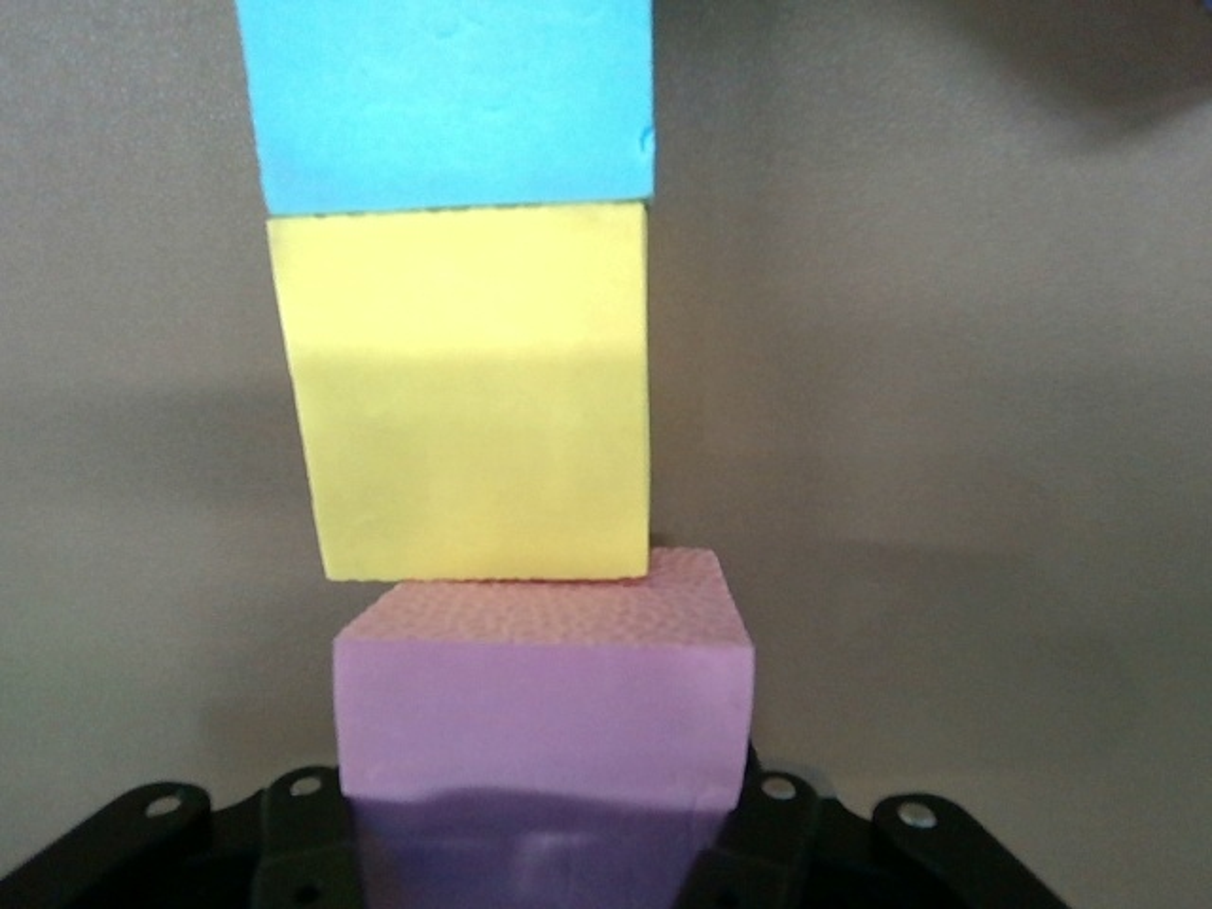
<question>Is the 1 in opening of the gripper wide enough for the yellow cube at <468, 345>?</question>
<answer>no</answer>
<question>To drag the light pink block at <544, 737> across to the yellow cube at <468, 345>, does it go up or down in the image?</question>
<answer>up</answer>
